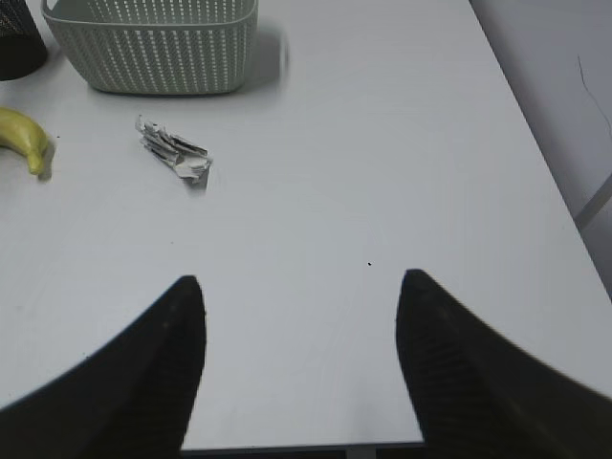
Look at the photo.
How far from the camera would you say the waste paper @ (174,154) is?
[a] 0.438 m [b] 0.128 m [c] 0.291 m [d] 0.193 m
a
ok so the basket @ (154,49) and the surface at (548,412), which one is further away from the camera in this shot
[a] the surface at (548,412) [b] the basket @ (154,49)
b
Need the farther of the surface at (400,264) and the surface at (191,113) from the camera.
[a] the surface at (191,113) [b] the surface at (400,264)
a
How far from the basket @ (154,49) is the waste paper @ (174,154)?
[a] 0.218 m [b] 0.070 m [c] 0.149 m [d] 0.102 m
d
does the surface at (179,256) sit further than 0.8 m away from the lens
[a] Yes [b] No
b
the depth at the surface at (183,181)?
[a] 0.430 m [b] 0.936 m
a
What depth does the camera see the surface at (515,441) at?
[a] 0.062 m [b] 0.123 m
a
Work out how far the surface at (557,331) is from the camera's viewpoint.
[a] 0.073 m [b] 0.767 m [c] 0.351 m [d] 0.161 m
c
